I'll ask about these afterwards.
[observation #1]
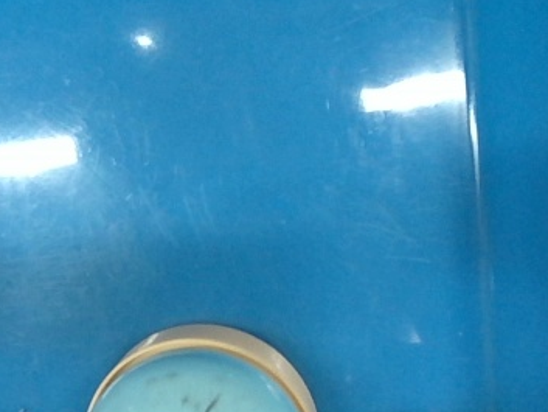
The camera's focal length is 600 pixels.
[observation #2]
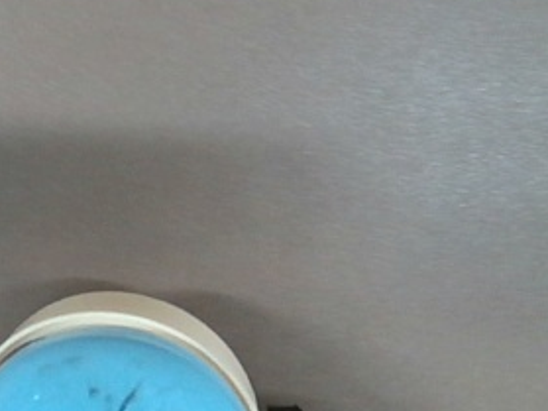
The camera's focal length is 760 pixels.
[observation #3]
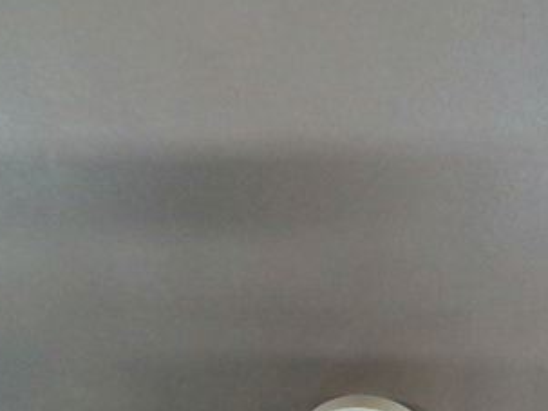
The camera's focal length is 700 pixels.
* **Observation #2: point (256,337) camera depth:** 17.8 cm
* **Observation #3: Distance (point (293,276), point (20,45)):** 13.8 cm
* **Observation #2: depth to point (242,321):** 17.7 cm
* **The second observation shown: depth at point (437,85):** 17.7 cm
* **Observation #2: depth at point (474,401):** 18.2 cm
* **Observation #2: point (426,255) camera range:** 18.0 cm
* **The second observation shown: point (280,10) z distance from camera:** 17.4 cm
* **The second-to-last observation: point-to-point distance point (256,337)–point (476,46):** 8.3 cm
